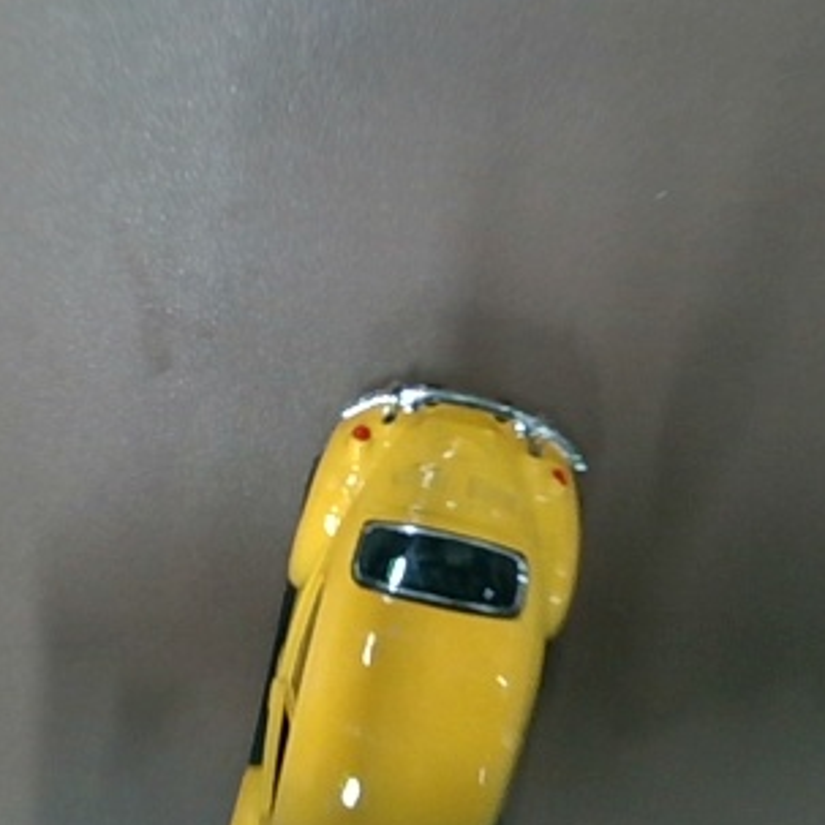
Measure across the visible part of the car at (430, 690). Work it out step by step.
Physical span ≈ 3.9 cm
Edge pixels: (274, 655), (532, 713)
Span in pixels = √((532 - 274)² + (713 - 655)²) = 264 px
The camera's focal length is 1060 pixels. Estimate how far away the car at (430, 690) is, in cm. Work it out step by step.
Depth = focal length · physical span / span in pixels = 1060 · 3.9 / 264 = 15.7 cm
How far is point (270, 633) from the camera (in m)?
0.190
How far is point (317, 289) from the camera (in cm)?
17.5
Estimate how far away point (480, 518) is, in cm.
15.1
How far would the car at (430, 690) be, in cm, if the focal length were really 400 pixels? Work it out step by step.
Depth = focal length · physical span / span in pixels = 400 · 3.9 / 264 = 5.9 cm
